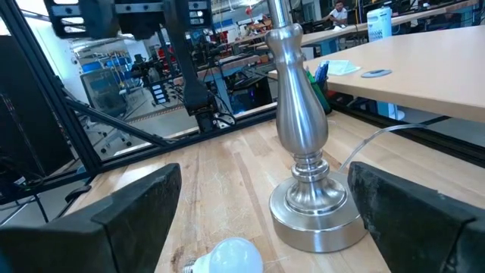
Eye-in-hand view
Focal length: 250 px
Aligning the claw with the bulb at x=227, y=258 in the gripper frame takes 2cm to the left and 14cm down.
The forward distance from the fingertips along the tool axis to the bulb at x=227, y=258 is 8cm.
The stand at x=303, y=144 is positioned to the gripper's right.
Along the tool axis, the stand at x=303, y=144 sits beyond the tool tip by 15cm.
